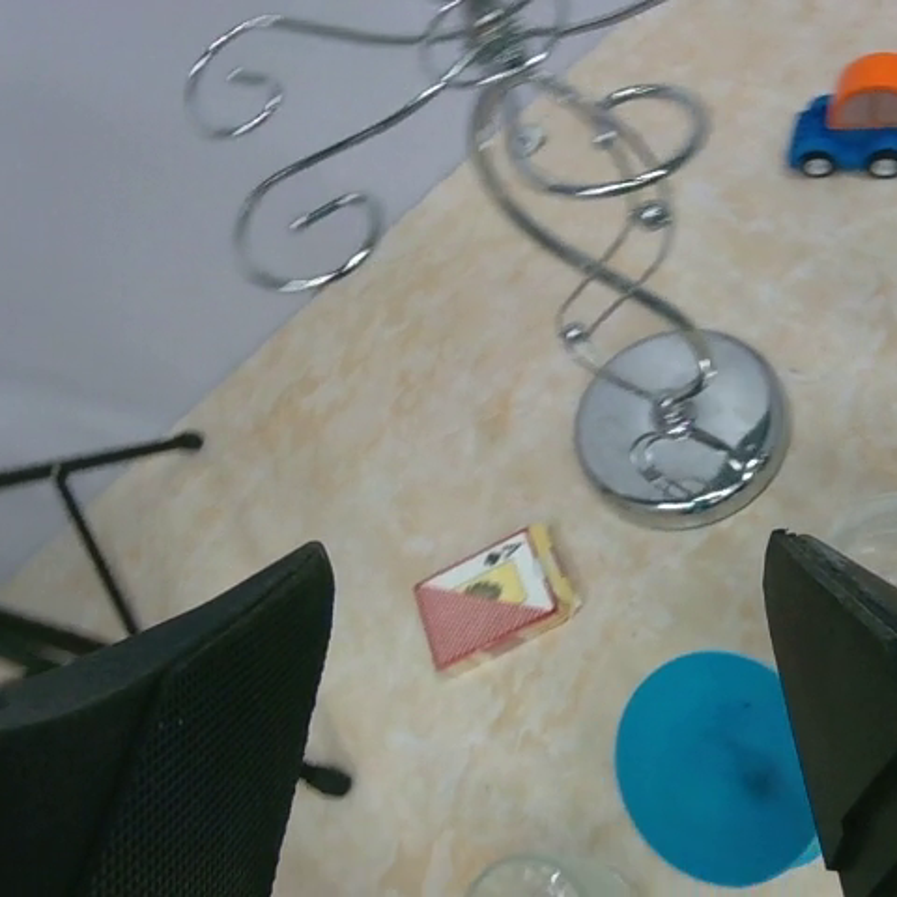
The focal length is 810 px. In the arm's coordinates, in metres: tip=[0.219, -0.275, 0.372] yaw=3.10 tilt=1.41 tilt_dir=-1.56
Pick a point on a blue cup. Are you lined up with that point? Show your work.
Blue cup: at (707, 757)
Where the gripper would land, going straight down: (726, 749)
Error right in the picture: about -0.008 m
Error up in the picture: about -0.002 m
Picture right, in the arm's axes = (cos(yaw), sin(yaw)) = (cos(3.10), sin(3.10)) = (-0.999, 0.042)
Picture up, in the arm's axes = (-sin(yaw), cos(yaw)) = (-0.042, -0.999)
Move = error right * picture right + error up * picture up = -0.008 * (-0.999, 0.042) + (-0.002) * (-0.042, -0.999) = (0.008, 0.002) m
New position = tip + move = (0.219, -0.275) + (0.008, 0.002) = (0.227, -0.273) m
Length of the move = sqrt(0.008^2 + 0.002^2) = 0.008 m
Lined up (within 0.02 m)? 0.008 < 0.02, so yes
